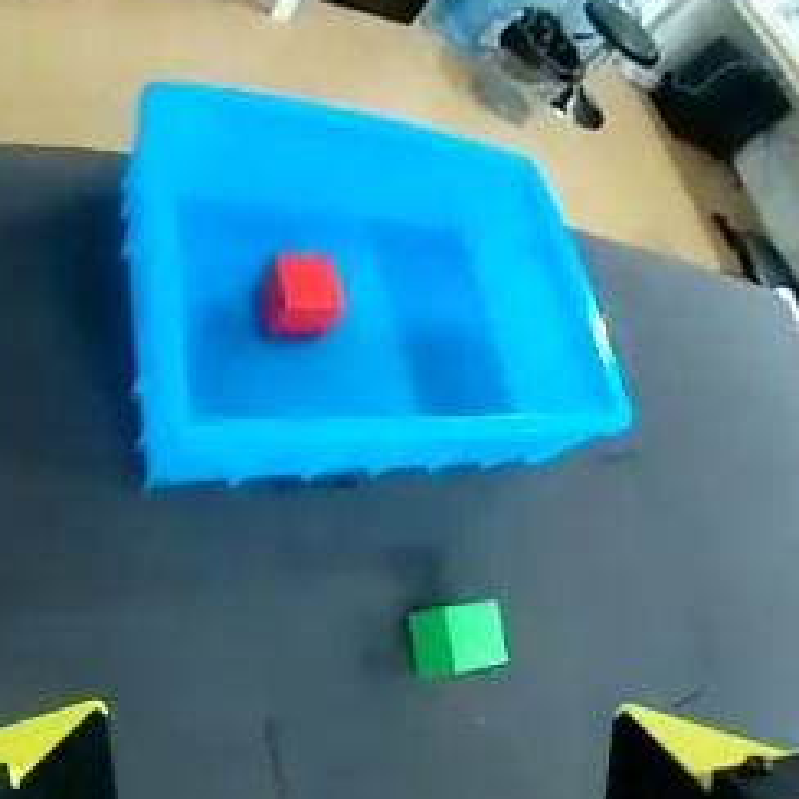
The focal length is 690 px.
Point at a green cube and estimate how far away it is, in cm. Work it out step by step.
Pixel: (453, 636)
Endpoints: (414, 645), (501, 631)
Apparent span = sqrt((501 - 414)^2 + (645 - 631)^2) = 88 px
Physical span ≈ 3.9 cm
Depth = focal length * physical span / apparent span = 690 * 3.9 / 88 = 30.6 cm
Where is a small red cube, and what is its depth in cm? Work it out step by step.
Pixel: (302, 286)
Endpoints: (260, 294), (342, 294)
Apparent span = 342 - 260 = 82 px
Physical span ≈ 3.7 cm
Depth = focal length * physical span / apparent span = 690 * 3.7 / 82 = 31.1 cm
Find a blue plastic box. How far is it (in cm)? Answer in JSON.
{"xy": [469, 348], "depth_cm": 37.8}
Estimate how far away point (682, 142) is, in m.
2.435
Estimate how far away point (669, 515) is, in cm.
42.3
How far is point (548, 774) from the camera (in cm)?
31.3
